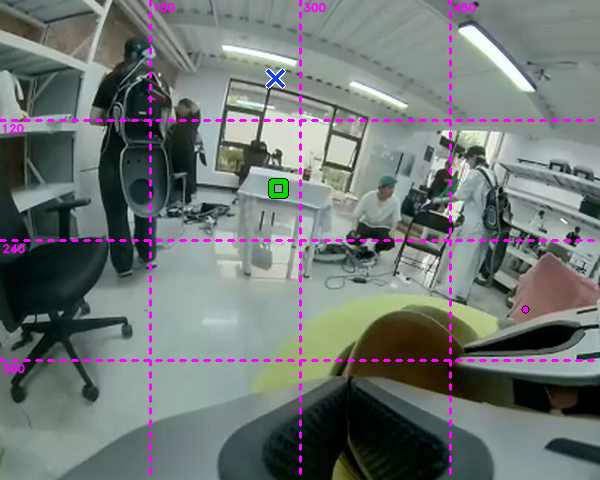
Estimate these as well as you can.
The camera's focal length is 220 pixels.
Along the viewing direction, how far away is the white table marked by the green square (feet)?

5.2 ft.

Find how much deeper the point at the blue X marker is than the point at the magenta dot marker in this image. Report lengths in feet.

12.2 ft.

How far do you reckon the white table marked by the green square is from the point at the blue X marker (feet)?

15.0 ft.

